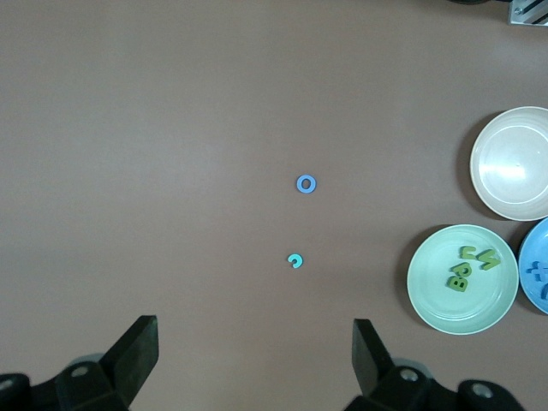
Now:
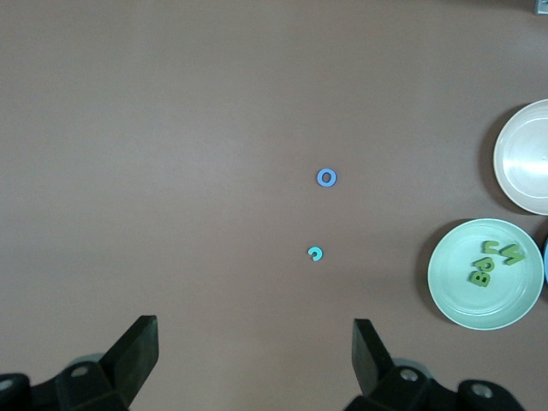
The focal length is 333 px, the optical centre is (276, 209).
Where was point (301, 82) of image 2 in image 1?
[280, 87]
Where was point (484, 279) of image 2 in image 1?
[461, 284]
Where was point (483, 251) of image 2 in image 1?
[460, 256]
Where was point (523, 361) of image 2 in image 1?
[499, 364]
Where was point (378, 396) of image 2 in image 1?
on the gripper
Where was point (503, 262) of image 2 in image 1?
[480, 267]
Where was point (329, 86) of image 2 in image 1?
[308, 92]
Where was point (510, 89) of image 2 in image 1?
[486, 97]
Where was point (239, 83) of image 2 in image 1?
[217, 87]
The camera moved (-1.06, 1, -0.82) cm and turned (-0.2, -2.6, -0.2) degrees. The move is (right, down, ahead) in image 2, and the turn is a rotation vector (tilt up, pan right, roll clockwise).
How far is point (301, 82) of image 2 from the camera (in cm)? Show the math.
In image 1: (280, 87)
Lens distortion: small
Without the rotation = (280, 87) rotated by (0.2, 2.6, 0.2) degrees = (296, 86)
Parallax in x = 296 − 301 = -5 px, too small to triangulate
Depth ≈ 59.3 cm
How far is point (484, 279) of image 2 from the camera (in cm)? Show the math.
In image 1: (461, 284)
Lens distortion: small
Without the rotation = (461, 284) rotated by (0.2, 2.6, 0.2) degrees = (481, 285)
Parallax in y = 285 − 279 = 6 px, too small to triangulate
Depth ≈ 59.1 cm
